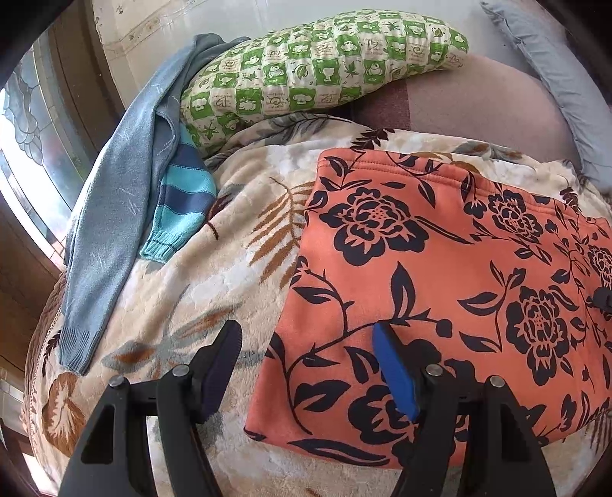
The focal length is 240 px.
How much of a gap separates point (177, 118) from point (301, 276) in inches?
11.86

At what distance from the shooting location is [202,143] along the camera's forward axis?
30.5 centimetres

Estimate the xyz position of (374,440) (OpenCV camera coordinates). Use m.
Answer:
(0.034, 0.087, 0.087)

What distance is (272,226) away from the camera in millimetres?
232

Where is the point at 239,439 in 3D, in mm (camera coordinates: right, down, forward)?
(-42, 111, 113)

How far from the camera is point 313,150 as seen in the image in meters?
0.310

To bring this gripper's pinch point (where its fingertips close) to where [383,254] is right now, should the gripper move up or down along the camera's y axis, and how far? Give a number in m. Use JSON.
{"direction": "up", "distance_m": 0.040}

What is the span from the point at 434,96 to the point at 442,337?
40.7 cm

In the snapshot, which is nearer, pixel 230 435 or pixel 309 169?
pixel 230 435

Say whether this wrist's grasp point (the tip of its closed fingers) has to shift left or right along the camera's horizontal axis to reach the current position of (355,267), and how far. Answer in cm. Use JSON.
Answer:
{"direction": "right", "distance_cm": 3.1}

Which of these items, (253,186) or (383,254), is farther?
(253,186)

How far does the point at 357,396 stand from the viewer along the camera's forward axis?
10.3cm

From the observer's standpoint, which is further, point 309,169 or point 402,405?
point 309,169

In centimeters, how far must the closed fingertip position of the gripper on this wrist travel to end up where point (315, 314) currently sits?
0.9

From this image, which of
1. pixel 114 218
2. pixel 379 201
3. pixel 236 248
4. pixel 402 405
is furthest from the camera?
pixel 114 218

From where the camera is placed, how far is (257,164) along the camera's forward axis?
0.298m

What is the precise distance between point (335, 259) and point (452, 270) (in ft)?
0.252

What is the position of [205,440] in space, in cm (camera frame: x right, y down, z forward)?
(-6.4, 11.5, 11.0)

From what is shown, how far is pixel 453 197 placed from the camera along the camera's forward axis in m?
0.185

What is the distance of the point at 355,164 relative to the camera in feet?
0.657

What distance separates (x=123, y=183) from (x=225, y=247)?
0.214 meters

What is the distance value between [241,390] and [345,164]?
0.202 m

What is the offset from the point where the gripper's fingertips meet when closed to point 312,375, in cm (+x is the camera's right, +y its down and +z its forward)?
(0.4, 2.5, -1.5)

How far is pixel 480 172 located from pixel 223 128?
1.267 feet

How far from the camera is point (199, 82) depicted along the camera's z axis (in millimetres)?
261

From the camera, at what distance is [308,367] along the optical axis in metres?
0.118

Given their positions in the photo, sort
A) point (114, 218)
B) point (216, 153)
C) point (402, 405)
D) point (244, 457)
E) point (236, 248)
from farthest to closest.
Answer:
point (216, 153)
point (114, 218)
point (236, 248)
point (244, 457)
point (402, 405)
